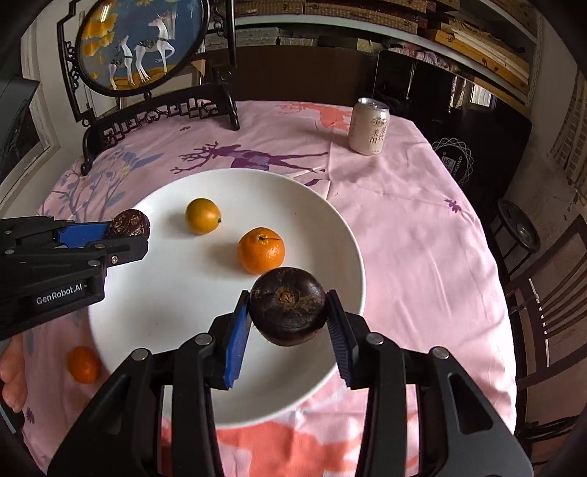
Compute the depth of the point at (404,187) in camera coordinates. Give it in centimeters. Its depth is about 28.3 cm.
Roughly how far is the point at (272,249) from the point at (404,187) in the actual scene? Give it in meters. It's about 0.219 m.
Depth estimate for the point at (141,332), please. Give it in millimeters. It's roughly 156 mm from the lens.
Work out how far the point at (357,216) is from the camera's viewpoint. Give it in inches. I'd say 9.9 in.
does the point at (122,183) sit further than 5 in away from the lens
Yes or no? yes
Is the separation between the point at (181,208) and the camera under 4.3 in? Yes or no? no
